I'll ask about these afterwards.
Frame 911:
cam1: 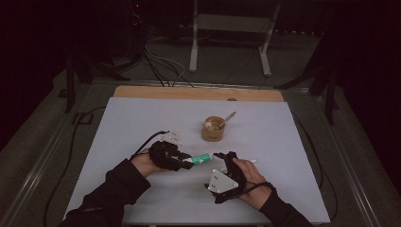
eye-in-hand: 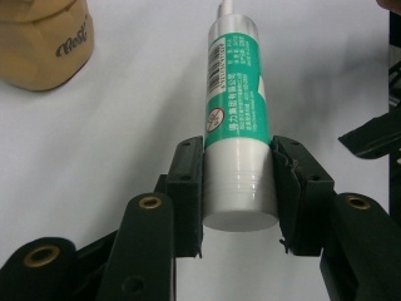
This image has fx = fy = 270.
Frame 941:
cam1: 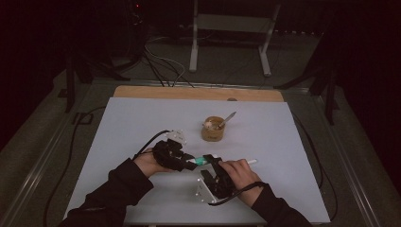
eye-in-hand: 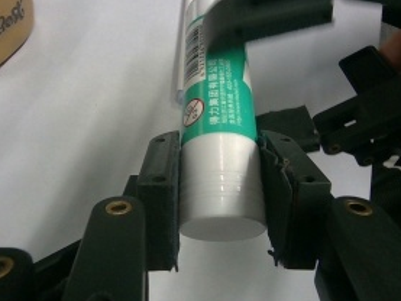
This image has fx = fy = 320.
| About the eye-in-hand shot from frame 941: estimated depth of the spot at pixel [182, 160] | 84 mm |
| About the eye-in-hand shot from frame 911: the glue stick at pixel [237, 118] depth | 85 mm |
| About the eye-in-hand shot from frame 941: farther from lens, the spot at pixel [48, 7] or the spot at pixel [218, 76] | the spot at pixel [48, 7] |
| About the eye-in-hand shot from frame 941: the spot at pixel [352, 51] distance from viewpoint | 318 mm |
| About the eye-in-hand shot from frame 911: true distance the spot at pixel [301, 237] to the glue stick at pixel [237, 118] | 39 mm |
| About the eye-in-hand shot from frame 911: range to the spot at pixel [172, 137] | 216 mm |
